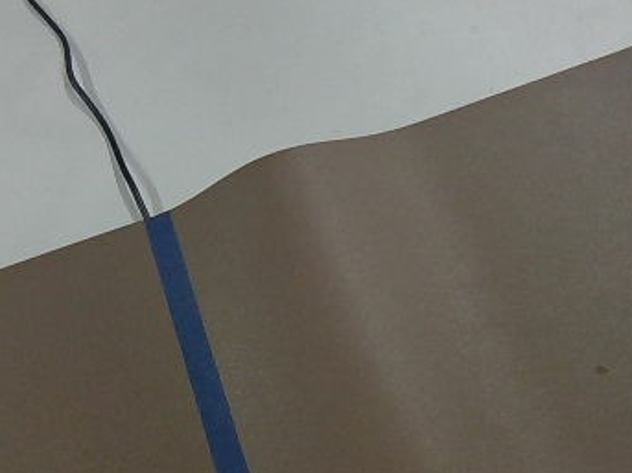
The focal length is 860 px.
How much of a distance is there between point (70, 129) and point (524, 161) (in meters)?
0.281

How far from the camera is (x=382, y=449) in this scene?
264 mm

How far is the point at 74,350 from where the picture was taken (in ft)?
0.980

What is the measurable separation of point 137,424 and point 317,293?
0.245 feet

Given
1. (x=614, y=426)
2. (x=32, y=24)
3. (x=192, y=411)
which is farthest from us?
(x=32, y=24)

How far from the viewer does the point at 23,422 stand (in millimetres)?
287

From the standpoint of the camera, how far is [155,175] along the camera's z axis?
0.469 metres

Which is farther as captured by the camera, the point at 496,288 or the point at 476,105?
the point at 476,105

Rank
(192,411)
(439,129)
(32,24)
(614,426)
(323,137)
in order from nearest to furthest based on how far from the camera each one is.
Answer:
(614,426)
(192,411)
(439,129)
(323,137)
(32,24)

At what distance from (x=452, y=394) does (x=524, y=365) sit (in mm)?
25

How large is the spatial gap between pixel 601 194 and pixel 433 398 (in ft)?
0.319

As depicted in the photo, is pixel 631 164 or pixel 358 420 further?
pixel 631 164

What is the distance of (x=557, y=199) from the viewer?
0.995ft

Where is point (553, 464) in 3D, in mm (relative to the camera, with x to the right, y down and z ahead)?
(72, 69, 254)

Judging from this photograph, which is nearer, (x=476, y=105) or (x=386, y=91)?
(x=476, y=105)

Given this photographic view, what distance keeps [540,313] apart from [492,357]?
2.3 centimetres

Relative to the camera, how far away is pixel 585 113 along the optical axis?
12.64 inches

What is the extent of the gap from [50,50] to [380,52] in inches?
7.78

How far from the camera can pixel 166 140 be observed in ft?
1.577

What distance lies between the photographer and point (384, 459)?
0.262 metres

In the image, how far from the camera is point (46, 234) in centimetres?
45.8

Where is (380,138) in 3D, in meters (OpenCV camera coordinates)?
(0.024, -0.037, 0.327)

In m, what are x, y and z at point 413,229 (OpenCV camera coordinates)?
(0.035, -0.003, 0.305)
